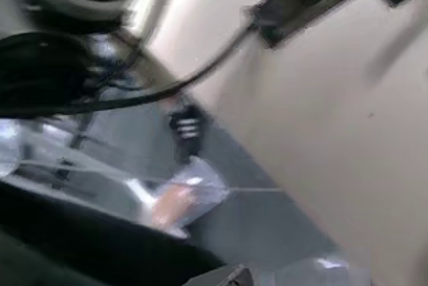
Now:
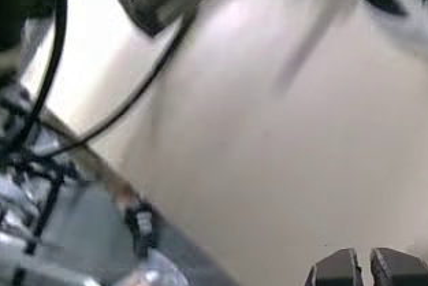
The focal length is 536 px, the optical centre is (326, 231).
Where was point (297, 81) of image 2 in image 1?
[392, 73]
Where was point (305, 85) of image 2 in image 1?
[399, 79]
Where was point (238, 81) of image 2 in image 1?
[332, 57]
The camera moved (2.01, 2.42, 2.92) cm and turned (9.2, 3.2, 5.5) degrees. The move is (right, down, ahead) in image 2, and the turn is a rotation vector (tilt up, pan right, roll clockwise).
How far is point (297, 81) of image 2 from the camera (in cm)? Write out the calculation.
In image 1: (392, 73)
Lens distortion: small
Without the rotation = (392, 73) rotated by (-9.2, -3.2, -5.5) degrees = (349, 160)
Disparity in y = 160 − 81 = 79 px
Pixels from centre = 160 − 231 = -71 px
Depth = (focal length × move down − pixels from centre × move ahead) / disparity = (536 × 2.42 − (-71) × 2.92) / 79 = (1297.12 − (-207.32)) / 79 = 1504.44 / 79 = 19.0 cm
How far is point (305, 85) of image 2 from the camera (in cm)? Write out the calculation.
In image 1: (399, 79)
Lens distortion: small
Without the rotation = (399, 79) rotated by (-9.2, -3.2, -5.5) degrees = (357, 165)
Disparity in y = 165 − 85 = 80 px
Pixels from centre = 165 − 231 = -66 px
Depth = (focal length × move down − pixels from centre × move ahead) / disparity = (536 × 2.42 − (-66) × 2.92) / 80 = (1297.12 − (-192.72)) / 80 = 1489.84 / 80 = 18.6 cm
